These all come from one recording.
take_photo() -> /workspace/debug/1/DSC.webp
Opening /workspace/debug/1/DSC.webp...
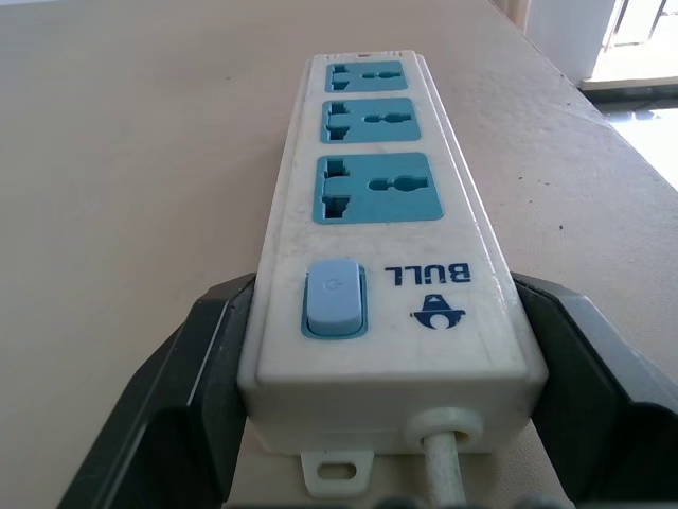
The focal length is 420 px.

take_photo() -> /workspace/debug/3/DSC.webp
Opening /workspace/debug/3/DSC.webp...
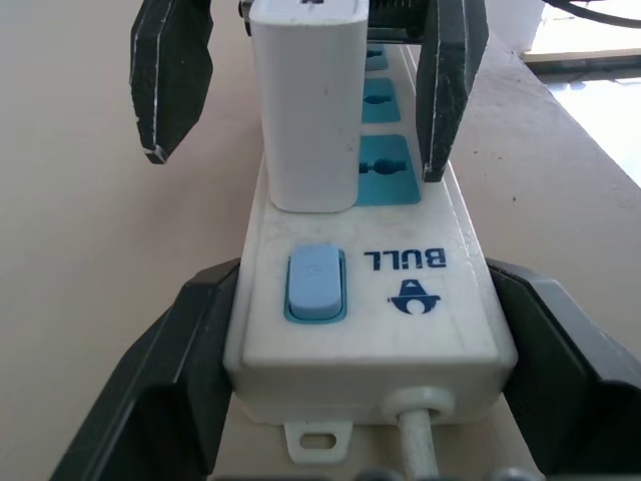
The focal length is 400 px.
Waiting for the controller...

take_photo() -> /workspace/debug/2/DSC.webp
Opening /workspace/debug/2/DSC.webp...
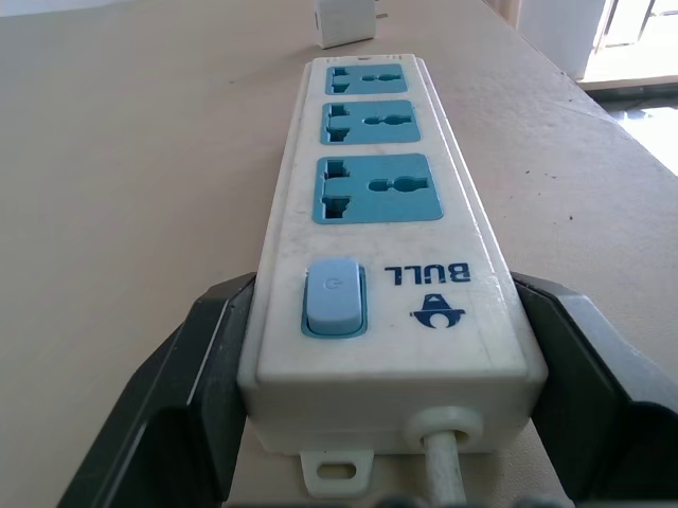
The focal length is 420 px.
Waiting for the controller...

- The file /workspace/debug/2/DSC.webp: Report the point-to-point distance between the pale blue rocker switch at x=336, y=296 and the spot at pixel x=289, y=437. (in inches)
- Close to 1.3 inches.
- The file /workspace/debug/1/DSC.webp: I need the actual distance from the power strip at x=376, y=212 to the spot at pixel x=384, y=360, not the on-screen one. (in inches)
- Straight line: 1.8 inches.
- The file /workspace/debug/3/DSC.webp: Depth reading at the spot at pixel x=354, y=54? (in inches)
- 3.1 inches, roughly.
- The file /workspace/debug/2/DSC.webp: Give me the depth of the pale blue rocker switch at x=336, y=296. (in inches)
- Roughly 3.3 inches from the viewpoint.
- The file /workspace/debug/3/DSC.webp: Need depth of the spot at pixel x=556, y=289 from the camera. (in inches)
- Roughly 3.0 inches.
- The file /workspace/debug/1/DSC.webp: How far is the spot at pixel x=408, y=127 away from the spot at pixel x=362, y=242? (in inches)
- Around 2.4 inches.
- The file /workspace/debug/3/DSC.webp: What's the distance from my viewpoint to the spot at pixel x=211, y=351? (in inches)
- That's 2.8 inches.
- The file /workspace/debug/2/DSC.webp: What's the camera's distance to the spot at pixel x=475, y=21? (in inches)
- The spot at pixel x=475, y=21 sits about 13.2 inches away.
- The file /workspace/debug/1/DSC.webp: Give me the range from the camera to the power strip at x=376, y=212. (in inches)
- Close to 4.2 inches.
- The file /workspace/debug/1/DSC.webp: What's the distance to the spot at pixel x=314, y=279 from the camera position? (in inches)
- 3.5 inches from the camera.
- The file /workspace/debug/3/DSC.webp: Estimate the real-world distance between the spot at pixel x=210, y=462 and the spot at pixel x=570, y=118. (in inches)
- My estimate is 8.4 inches.
